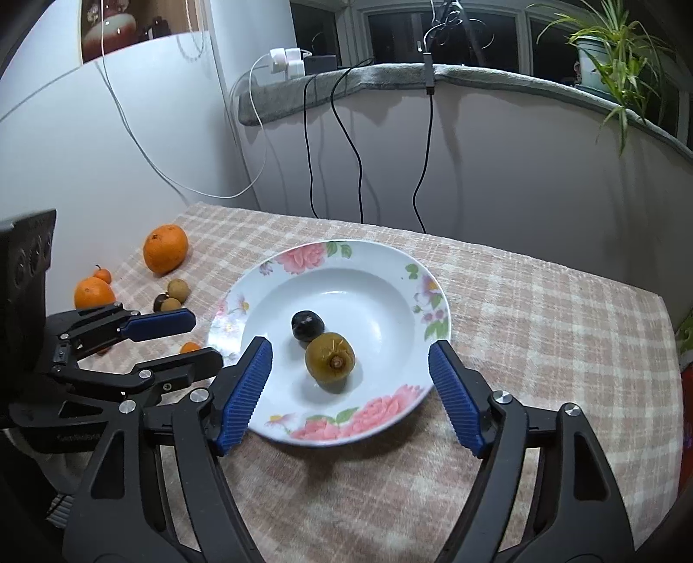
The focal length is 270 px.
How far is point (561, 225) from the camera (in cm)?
33.7
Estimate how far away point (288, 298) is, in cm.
22.9
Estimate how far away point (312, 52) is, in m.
0.748
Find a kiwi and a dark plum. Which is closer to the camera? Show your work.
Kiwi: at (329, 356), depth ≈ 15.5 cm
Dark plum: at (308, 326), depth ≈ 18.9 cm
Comparison: 15.5 < 18.9
Answer: kiwi
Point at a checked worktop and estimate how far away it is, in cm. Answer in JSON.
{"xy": [542, 312], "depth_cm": 18.8}
